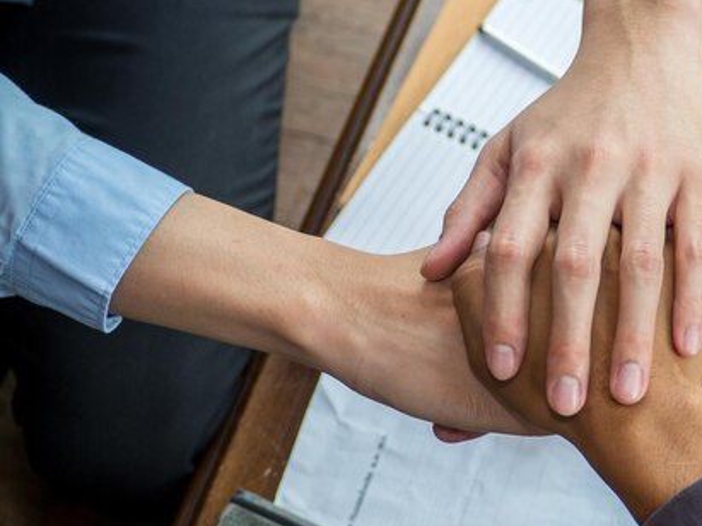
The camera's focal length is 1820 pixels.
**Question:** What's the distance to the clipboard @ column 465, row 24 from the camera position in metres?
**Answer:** 1.35

